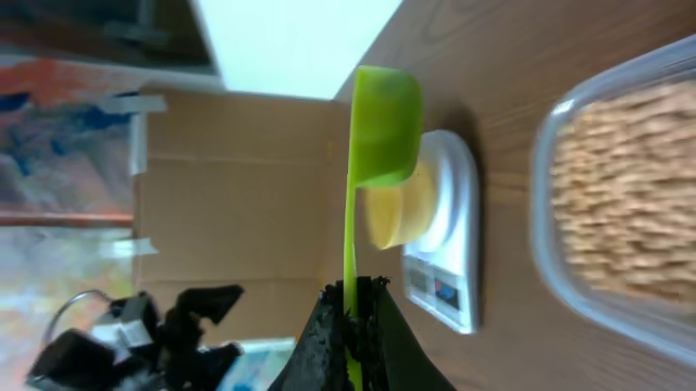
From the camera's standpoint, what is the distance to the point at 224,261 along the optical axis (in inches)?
44.14

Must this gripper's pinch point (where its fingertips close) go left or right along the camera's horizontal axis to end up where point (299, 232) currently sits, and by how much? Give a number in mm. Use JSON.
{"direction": "left", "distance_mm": 150}

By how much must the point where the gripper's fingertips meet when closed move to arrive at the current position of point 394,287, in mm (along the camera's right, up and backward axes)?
(83, -123, -499)

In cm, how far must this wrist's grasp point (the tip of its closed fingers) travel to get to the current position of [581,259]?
14.7

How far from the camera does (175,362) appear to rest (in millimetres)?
397

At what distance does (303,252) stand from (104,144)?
714 mm

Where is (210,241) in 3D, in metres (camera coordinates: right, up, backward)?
(-0.425, -0.152, -1.114)

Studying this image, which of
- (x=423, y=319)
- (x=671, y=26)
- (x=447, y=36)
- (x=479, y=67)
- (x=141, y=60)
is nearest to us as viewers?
(x=671, y=26)

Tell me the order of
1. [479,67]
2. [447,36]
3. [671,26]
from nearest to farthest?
[671,26] < [479,67] < [447,36]

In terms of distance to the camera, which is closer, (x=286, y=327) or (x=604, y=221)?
(x=604, y=221)

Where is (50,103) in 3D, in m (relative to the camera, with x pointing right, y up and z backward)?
(-0.904, 0.277, -1.073)

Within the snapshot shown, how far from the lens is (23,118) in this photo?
3.469 ft

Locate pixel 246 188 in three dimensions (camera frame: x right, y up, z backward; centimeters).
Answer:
(-31.9, 1.7, -114.5)

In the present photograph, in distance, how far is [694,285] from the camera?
0.14 metres

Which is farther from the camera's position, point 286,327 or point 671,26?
point 286,327

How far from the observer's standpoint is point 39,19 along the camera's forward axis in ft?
3.03

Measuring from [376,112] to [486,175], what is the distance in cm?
28.0

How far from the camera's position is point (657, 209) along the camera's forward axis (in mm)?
152

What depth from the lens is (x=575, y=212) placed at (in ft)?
0.60

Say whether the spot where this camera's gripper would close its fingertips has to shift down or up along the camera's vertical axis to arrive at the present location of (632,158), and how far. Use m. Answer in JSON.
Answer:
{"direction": "up", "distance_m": 0.051}

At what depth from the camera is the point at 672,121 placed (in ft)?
0.48

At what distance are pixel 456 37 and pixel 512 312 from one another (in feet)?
1.04

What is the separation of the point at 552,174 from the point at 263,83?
102.5 cm

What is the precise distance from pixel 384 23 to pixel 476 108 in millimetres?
398

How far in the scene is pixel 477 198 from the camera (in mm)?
362

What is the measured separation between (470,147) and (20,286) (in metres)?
1.31

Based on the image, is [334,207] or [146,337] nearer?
[146,337]
